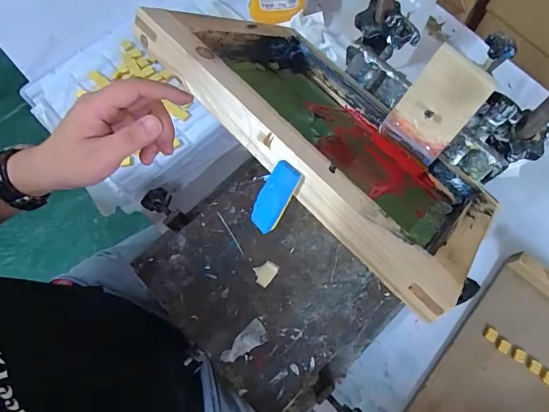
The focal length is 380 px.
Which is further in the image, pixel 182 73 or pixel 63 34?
pixel 63 34

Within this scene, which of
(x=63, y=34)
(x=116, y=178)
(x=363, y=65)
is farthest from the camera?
(x=63, y=34)

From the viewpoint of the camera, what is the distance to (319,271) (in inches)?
17.63

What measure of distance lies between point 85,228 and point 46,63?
2.418 feet

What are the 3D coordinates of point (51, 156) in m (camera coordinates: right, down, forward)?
(-0.204, -0.045, 0.374)

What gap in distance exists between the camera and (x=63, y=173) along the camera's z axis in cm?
37.5

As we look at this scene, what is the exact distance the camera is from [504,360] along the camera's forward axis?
454 millimetres

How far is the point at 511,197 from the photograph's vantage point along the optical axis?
525 mm

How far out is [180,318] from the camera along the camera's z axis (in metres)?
0.452

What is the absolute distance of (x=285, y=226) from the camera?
468 millimetres

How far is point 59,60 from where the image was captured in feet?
2.058

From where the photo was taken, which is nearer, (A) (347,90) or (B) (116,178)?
(A) (347,90)

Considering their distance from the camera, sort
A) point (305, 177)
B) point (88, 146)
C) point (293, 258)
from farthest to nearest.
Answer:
point (293, 258)
point (88, 146)
point (305, 177)

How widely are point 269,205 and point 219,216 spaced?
0.746 ft

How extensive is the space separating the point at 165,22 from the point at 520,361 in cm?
54.2

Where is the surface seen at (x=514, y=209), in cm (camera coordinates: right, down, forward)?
(35.2, 0.6, 52.1)

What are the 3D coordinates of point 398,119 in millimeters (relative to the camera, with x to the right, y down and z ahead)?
(120, -83, 352)

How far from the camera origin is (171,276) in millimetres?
467

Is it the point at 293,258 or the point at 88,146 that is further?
the point at 293,258

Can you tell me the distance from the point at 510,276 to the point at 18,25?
851 millimetres

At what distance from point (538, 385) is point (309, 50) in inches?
19.40

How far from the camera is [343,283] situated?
0.443 metres

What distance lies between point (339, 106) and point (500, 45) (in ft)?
0.705
